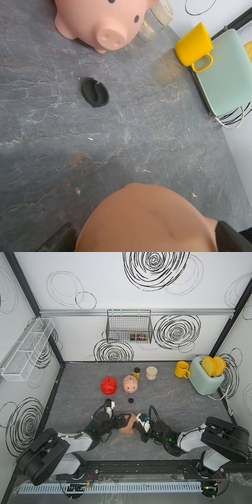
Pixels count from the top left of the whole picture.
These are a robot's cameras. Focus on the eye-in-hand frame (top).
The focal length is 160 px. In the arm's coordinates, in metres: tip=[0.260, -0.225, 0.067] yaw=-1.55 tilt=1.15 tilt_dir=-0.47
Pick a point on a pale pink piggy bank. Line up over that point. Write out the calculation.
Pale pink piggy bank: pixel (101, 16)
Where the gripper would land: (144, 224)
Gap right in the picture ≈ -0.042 m
Gap up in the picture ≈ 0.174 m
Picture right, in the arm's axes = (cos(yaw), sin(yaw)) = (cos(-1.55), sin(-1.55)) = (0.021, -1.000)
Picture up, in the arm's axes = (-sin(yaw), cos(yaw)) = (1.000, 0.021)
Move = gap right × picture right + gap up × picture up = -0.042 × (0.021, -1.000) + 0.174 × (1.000, 0.021) = (0.173, 0.046) m
New position = tip + move = (0.260, -0.225) + (0.173, 0.046) = (0.433, -0.179) m
Length of the move = √(0.173² + 0.046²) = 0.179 m
Lined up already (within 0.02 m)? 0.179 ≥ 0.02, so no
